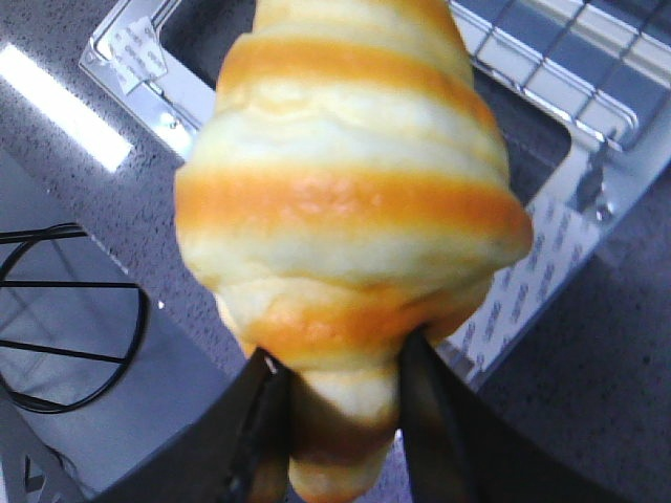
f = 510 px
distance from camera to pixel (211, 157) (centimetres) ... 10.3
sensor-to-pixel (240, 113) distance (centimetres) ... 10.4
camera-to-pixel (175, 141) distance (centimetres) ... 28.6
